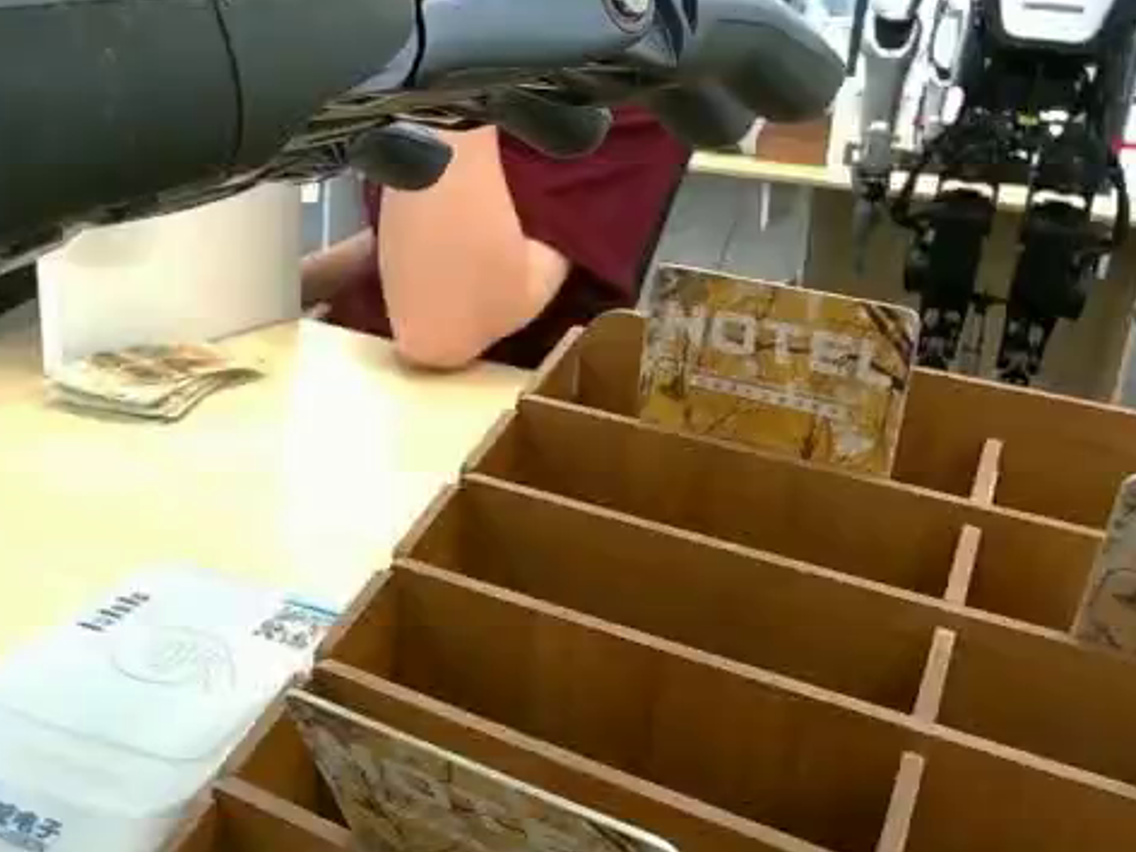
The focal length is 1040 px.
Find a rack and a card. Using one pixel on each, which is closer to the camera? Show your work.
Rack: at (821, 636), depth ≈ 20.6 cm
Card: at (771, 359), depth ≈ 23.2 cm
Depths: 20.6 < 23.2
Closer to the camera: rack
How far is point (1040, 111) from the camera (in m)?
2.322
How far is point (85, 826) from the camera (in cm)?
24.6
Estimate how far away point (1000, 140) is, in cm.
236.0
